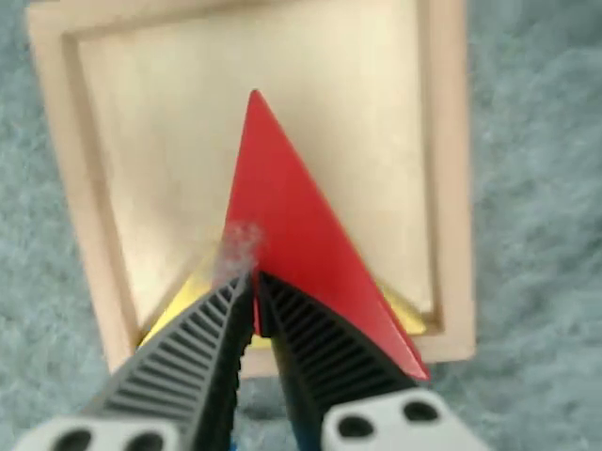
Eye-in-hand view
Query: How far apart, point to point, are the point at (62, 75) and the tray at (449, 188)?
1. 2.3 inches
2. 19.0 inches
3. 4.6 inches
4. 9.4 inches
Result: 3
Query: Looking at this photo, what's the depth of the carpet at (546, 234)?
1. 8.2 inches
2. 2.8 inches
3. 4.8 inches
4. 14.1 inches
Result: 3
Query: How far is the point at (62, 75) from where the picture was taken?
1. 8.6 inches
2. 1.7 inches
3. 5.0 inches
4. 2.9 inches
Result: 3
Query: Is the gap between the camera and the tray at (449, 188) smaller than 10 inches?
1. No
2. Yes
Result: 2
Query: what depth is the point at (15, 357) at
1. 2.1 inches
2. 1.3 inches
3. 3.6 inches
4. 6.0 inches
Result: 4
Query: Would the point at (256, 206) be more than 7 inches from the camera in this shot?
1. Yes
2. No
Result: 2
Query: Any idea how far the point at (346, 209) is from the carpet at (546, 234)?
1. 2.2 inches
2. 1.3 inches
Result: 1
